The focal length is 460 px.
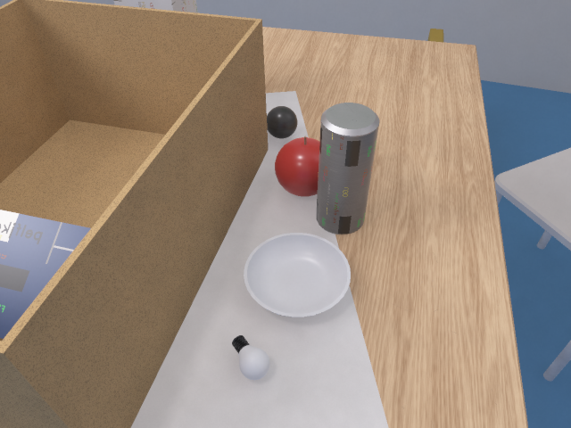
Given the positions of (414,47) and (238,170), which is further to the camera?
(414,47)

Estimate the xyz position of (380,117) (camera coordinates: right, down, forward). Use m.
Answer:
(0.137, -0.139, 0.656)

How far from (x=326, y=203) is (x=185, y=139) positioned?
0.555 ft

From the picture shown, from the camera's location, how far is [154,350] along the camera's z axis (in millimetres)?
366

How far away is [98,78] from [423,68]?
507 millimetres

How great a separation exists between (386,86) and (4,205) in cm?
55.5

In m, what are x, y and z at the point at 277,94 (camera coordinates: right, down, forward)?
(-0.012, -0.184, 0.703)

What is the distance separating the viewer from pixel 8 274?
358mm

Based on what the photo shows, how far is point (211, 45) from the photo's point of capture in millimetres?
515

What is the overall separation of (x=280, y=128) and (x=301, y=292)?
24.6 centimetres

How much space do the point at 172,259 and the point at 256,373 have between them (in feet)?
0.370

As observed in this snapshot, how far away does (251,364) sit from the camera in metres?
0.360

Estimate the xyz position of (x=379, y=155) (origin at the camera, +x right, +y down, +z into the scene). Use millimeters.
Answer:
(122, -76, 591)

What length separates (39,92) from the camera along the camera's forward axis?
0.589m

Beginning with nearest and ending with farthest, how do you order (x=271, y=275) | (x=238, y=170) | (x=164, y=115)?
(x=271, y=275) → (x=238, y=170) → (x=164, y=115)

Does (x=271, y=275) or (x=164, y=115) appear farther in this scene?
(x=164, y=115)

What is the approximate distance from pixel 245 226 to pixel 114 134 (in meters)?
0.260

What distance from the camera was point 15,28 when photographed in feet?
1.759

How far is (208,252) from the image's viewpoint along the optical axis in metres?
0.448

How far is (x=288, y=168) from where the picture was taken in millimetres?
495

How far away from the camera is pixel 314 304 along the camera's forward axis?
421 mm

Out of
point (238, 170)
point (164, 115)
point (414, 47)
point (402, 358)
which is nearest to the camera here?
point (402, 358)

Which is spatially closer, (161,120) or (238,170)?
(238,170)
